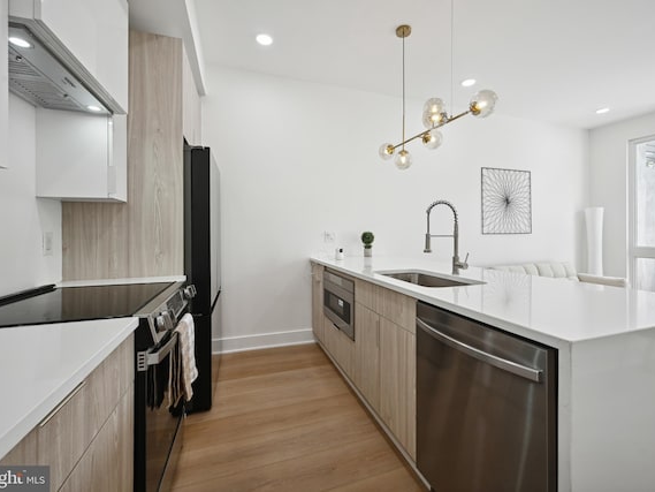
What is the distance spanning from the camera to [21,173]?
57.3 inches

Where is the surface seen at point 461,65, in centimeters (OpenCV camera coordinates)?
(130, -175, 295)

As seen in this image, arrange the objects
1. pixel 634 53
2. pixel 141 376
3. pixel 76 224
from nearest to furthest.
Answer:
pixel 141 376 → pixel 76 224 → pixel 634 53

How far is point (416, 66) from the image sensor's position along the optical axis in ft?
9.81

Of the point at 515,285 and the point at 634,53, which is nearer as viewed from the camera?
the point at 515,285

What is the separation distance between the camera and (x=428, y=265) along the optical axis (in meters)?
2.32

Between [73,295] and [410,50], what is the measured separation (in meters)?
3.01

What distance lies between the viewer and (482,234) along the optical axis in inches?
160

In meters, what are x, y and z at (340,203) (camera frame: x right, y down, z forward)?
(0.15, -0.47, 3.41)

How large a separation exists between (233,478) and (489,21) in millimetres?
3400

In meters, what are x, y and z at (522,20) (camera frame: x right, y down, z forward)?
(1.49, -1.72, 2.31)

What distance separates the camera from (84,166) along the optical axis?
1629 mm

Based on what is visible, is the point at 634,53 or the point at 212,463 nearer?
the point at 212,463

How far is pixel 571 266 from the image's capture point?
4254 mm

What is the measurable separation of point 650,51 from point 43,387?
14.8 feet

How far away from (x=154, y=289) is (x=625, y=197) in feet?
19.0

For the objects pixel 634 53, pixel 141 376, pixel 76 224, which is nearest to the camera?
pixel 141 376

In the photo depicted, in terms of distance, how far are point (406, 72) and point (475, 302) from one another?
9.15 feet

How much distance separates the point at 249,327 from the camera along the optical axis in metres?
3.13

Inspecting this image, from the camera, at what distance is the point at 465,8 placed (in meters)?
2.19

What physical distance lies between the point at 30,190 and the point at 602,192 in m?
6.29

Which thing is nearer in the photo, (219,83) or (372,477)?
(372,477)

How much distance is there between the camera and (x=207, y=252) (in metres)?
1.99
